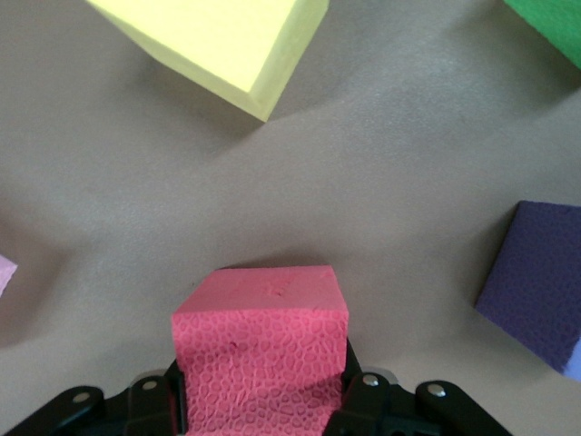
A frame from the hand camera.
- the point at (462, 317) farther than the point at (201, 366) by: 5.8 centimetres
- the point at (480, 195) range from camera: 17.2 centimetres
- the point at (480, 181) distance from viewpoint: 17.1 centimetres
